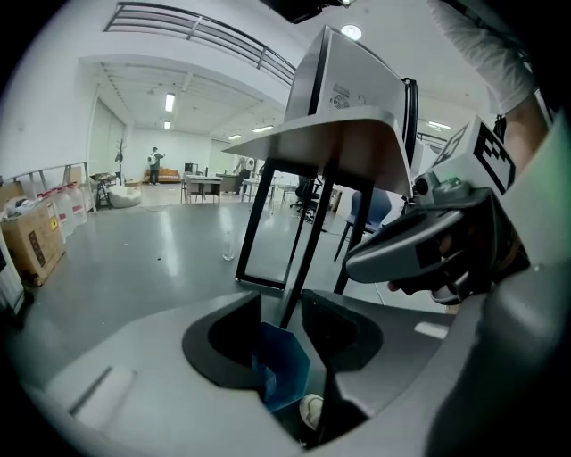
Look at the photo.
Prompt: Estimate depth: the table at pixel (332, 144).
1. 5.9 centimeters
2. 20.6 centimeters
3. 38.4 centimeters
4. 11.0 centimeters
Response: 2.

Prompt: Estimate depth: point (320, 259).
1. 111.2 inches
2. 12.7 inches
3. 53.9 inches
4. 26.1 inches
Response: 3.

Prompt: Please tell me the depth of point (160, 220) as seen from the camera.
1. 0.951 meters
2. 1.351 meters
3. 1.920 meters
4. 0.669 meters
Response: 2.

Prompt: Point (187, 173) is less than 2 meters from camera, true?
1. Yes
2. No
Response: 2.

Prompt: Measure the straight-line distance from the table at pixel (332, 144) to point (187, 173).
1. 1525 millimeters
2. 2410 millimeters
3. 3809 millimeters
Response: 3.

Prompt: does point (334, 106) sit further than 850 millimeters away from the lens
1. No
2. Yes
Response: 1.

